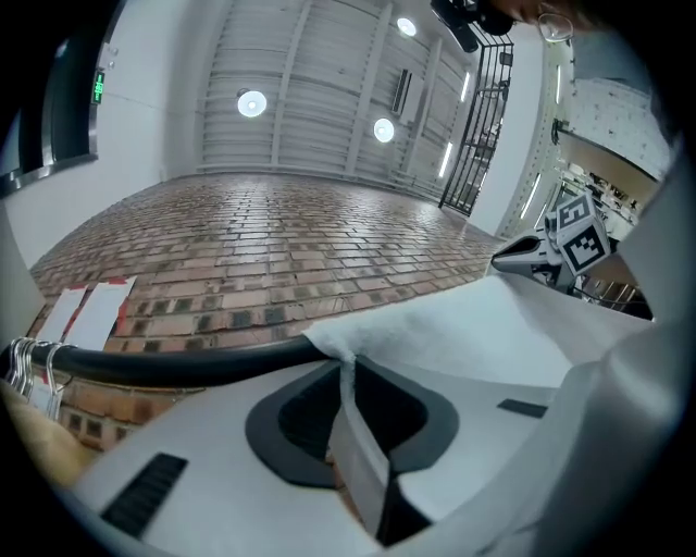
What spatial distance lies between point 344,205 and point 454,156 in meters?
5.701

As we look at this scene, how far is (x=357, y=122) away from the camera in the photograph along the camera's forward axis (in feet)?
10.433

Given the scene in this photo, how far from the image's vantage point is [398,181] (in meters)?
4.337

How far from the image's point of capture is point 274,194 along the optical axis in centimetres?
124.3

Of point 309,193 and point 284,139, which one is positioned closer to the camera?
point 309,193

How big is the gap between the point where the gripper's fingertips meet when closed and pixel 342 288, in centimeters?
34.6

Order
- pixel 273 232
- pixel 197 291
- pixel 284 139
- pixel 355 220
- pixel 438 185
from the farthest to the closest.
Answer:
pixel 438 185
pixel 284 139
pixel 355 220
pixel 273 232
pixel 197 291

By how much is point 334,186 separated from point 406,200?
1.285 metres

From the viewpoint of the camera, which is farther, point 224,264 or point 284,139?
point 284,139

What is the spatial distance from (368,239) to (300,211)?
0.479 m

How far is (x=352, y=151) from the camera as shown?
3612 millimetres

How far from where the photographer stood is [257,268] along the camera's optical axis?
0.448m

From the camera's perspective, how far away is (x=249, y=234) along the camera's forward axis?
0.602 m

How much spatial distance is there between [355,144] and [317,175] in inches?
54.80

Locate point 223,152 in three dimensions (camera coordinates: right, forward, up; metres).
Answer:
(-2.583, 2.453, 2.552)

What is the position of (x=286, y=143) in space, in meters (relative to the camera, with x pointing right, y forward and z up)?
(-1.349, 2.948, 2.940)

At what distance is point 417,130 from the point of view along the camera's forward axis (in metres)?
3.605

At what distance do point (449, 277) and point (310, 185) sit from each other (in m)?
1.942

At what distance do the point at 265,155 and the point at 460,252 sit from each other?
158.10 inches

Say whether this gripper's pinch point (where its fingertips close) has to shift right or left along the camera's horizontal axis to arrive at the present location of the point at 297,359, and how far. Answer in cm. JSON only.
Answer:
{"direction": "left", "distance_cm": 4.3}

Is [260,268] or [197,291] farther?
[260,268]

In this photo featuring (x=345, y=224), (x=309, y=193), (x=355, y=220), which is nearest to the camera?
(x=345, y=224)

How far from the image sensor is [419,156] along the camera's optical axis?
412.4cm

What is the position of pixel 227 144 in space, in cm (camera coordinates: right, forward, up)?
(-247.4, 239.4, 271.4)

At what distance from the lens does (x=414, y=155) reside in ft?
13.253

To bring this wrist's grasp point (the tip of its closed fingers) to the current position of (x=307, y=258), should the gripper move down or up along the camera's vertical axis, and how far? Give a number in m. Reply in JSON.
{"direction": "up", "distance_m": 0.108}

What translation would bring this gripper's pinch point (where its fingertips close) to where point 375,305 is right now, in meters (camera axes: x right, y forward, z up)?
(0.069, 0.320, -0.028)
